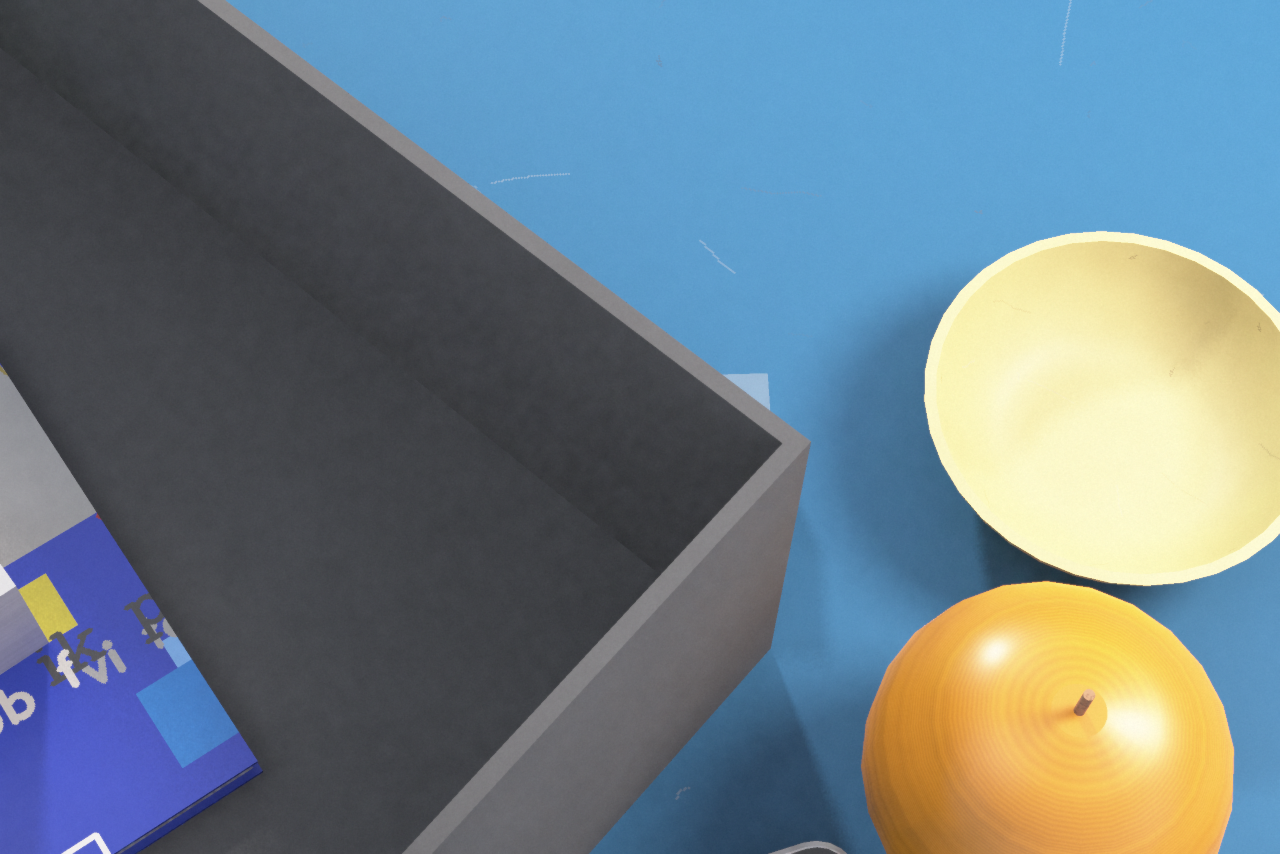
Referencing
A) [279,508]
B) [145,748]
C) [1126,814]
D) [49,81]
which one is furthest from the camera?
[49,81]

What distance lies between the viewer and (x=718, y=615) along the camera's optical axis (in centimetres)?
44.7

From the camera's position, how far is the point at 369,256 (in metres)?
0.507

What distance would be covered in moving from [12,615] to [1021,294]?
0.272m

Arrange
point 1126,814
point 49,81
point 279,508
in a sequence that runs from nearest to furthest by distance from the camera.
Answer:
point 1126,814
point 279,508
point 49,81

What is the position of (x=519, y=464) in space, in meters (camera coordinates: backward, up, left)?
(-0.541, -0.010, 0.032)

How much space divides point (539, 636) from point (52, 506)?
13.0cm

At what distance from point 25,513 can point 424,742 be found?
0.120m

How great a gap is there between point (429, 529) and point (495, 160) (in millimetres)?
118

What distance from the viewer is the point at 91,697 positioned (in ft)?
1.645

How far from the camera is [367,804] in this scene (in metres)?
0.499

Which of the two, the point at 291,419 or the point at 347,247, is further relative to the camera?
the point at 291,419

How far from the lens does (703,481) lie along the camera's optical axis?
0.460 metres

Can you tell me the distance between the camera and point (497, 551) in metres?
0.530

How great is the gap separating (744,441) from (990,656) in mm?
74

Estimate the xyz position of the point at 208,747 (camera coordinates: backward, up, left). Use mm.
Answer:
(-496, -78, 105)

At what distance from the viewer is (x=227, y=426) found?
0.545 m

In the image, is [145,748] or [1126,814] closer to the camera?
[1126,814]

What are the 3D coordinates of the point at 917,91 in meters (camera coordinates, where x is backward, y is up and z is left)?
(-0.600, 0.099, -0.082)

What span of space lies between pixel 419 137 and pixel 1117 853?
28.9 cm

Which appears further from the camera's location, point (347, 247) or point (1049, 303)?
point (1049, 303)

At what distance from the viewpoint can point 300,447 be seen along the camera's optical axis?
54.3 centimetres

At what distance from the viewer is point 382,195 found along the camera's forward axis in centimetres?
47.0
